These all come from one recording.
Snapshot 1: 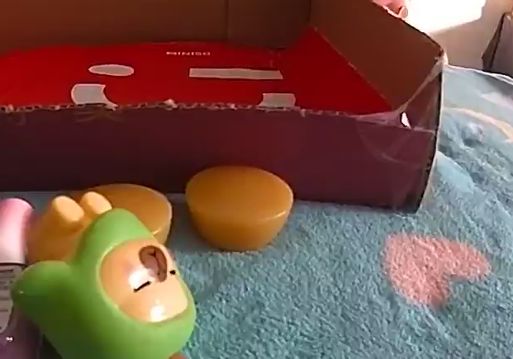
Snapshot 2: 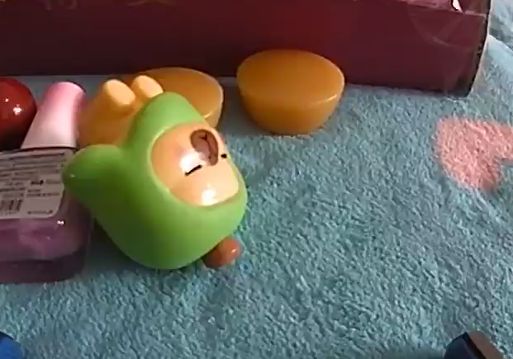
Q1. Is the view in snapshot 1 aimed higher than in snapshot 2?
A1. yes

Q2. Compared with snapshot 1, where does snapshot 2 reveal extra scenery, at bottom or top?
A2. bottom

